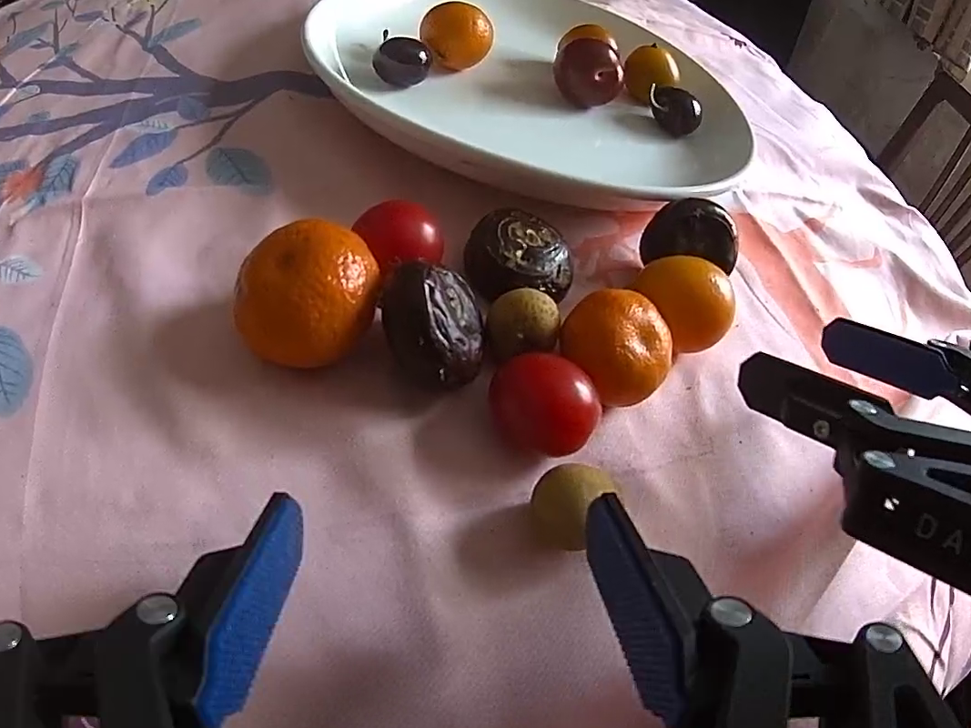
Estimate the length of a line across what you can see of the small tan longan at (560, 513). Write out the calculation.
Real size ≈ 2.4 cm
Opposite edges: (545, 542), (588, 465)
Size in pixels = √((588 - 545)² + (542 - 465)²) = 88 px
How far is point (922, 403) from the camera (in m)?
0.19
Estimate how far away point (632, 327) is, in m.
0.16
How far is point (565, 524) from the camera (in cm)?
13.7
